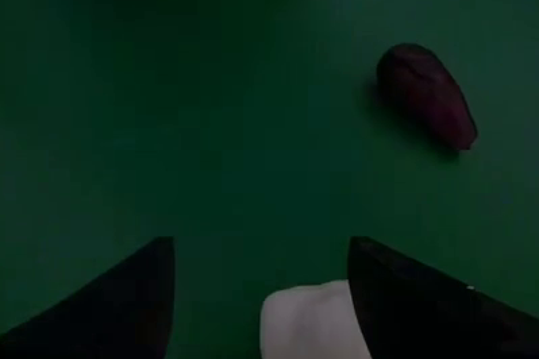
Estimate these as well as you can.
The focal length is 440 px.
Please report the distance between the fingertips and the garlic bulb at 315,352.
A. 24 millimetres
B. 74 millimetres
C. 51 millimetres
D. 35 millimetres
C
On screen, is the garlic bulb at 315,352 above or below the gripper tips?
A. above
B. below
B
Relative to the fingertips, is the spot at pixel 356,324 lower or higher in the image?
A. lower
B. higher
A
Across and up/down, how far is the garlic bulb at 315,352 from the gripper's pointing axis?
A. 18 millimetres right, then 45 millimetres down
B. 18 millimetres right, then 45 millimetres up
A
